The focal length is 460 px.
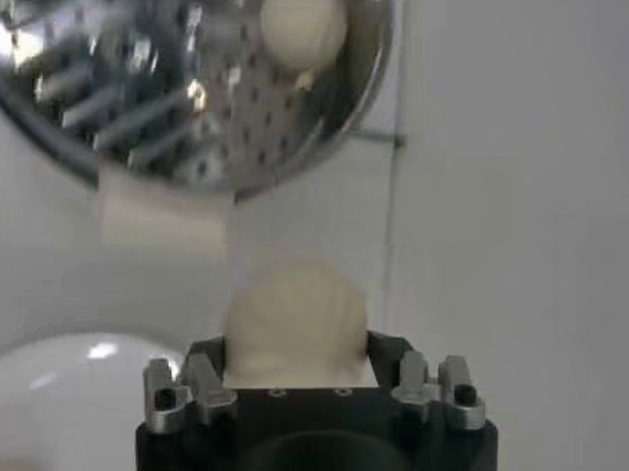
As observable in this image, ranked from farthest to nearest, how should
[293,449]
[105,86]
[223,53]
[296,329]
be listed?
[223,53]
[105,86]
[296,329]
[293,449]

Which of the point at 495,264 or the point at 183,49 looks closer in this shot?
the point at 183,49

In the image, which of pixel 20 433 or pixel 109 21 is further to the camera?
pixel 20 433

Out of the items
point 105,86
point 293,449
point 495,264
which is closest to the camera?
point 293,449

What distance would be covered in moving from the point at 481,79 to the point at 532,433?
371mm

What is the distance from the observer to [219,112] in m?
0.36

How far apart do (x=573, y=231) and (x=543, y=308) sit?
0.233 ft

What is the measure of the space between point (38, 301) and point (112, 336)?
0.251 feet

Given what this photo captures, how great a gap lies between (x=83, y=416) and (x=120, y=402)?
3.5 centimetres

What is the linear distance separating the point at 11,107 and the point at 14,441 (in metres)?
0.30

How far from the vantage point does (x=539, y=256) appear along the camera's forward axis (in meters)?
0.43

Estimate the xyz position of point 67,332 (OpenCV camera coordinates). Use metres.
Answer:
(-0.239, 0.093, 0.419)

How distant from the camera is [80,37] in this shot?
1.015 ft

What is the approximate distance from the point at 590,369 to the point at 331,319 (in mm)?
262

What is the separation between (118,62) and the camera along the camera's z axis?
32.1 centimetres

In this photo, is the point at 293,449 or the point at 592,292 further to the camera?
the point at 592,292

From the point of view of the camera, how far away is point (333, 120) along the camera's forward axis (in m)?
0.36

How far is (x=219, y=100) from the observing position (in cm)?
35.6

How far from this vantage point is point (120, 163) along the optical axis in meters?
0.32

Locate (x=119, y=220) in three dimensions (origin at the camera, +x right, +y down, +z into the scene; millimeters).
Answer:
(-119, -9, 269)

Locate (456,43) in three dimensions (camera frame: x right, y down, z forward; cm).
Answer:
(17.2, -23.5, 57.3)

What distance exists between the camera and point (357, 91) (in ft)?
1.16

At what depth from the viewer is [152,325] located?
457mm
